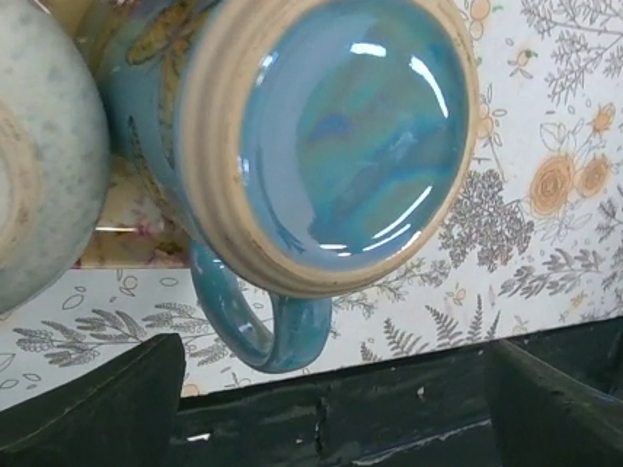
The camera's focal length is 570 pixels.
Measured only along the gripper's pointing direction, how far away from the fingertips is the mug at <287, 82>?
24 mm
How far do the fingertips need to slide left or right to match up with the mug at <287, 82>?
left by 9 mm
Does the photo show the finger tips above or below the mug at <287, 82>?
below
